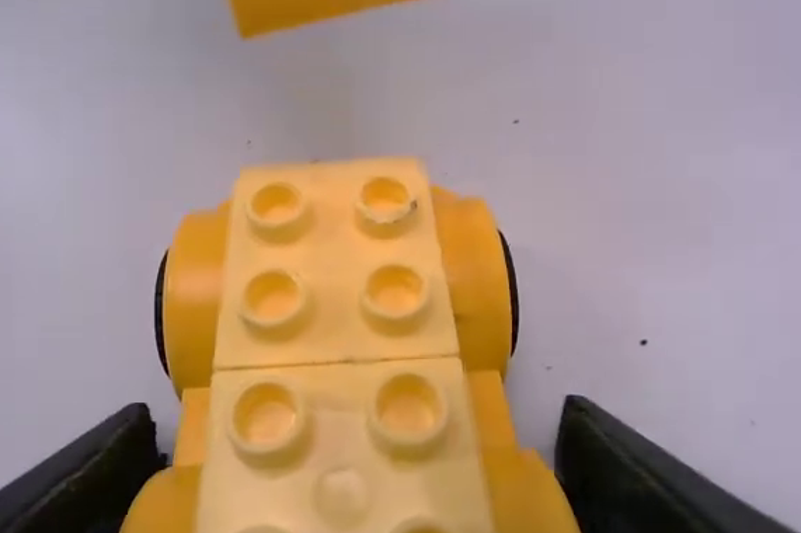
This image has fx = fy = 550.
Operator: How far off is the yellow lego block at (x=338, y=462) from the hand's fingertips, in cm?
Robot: 3.2 cm.
